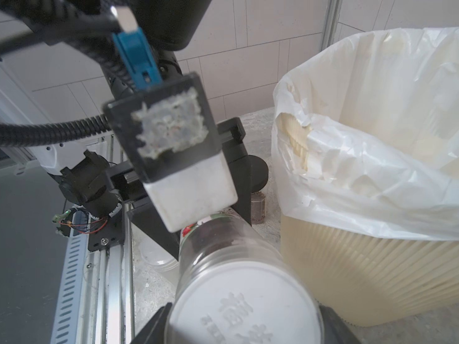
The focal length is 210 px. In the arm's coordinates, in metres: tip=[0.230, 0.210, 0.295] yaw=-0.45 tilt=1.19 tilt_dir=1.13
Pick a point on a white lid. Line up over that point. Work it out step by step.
White lid: at (244, 322)
Going straight down, the gripper lands at: (246, 316)
Error right in the image ≈ 0.000 m
Error up in the image ≈ -0.007 m
Image right, in the arm's axes = (cos(yaw), sin(yaw)) = (cos(-0.45), sin(-0.45)) = (0.900, -0.435)
Image up, in the arm's axes = (-sin(yaw), cos(yaw)) = (0.435, 0.900)
Move = error right · image right + error up · image up = 0.000 · (0.900, -0.435) + (-0.007) · (0.435, 0.900) = (-0.003, -0.006) m
New position = tip + move = (0.230, 0.210) + (-0.003, -0.006) = (0.227, 0.204) m
Length of the move = √((-0.003)² + (-0.006)²) = 0.007 m
Lined up already (within 0.02 m)? 0.007 < 0.02, so yes
